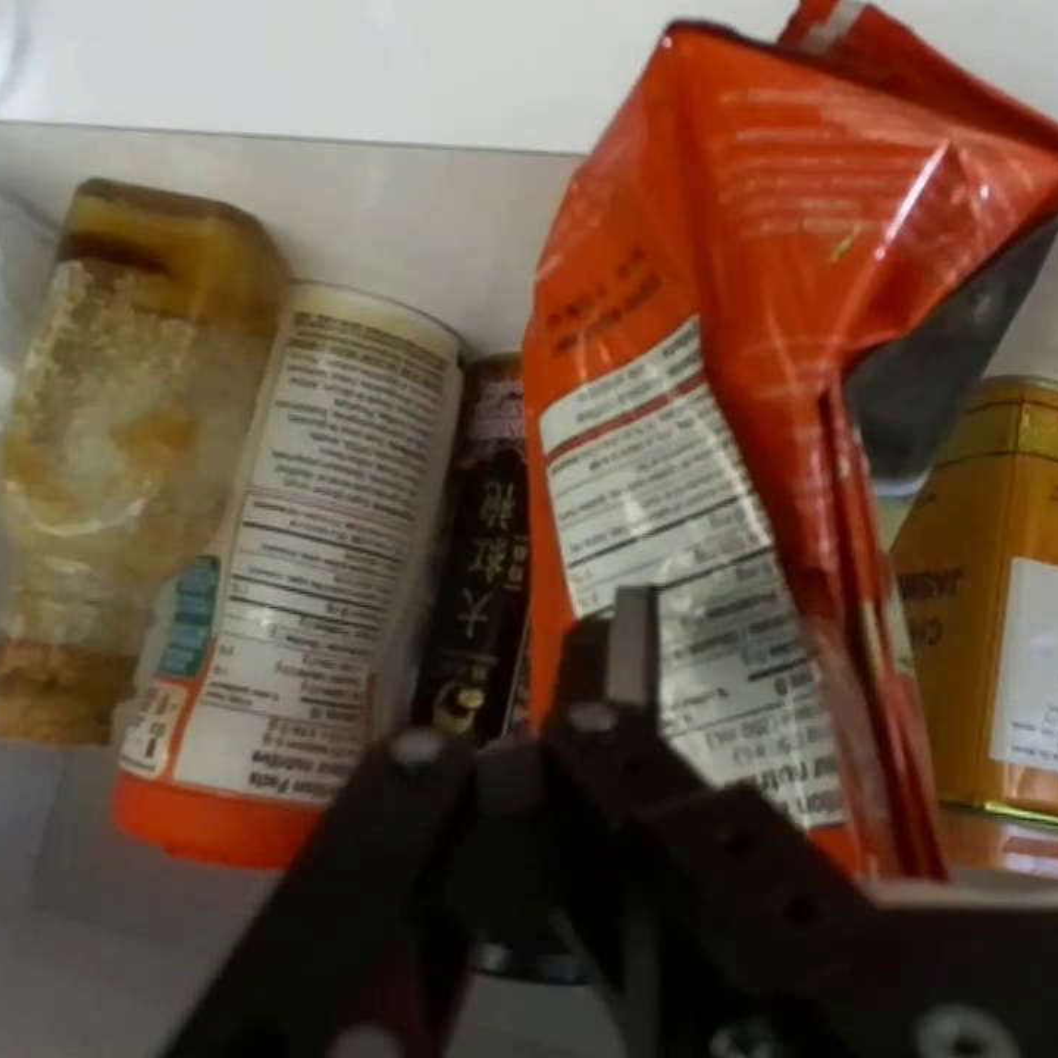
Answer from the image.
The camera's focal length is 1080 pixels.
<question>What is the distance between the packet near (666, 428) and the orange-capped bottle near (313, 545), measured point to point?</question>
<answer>Close to 14.0 cm.</answer>
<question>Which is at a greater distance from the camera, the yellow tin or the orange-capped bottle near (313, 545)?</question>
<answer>The orange-capped bottle, by depth.</answer>
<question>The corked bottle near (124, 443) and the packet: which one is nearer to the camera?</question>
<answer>Pretty sure it's the packet.</answer>
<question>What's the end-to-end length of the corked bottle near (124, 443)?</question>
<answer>12.1 cm or so.</answer>
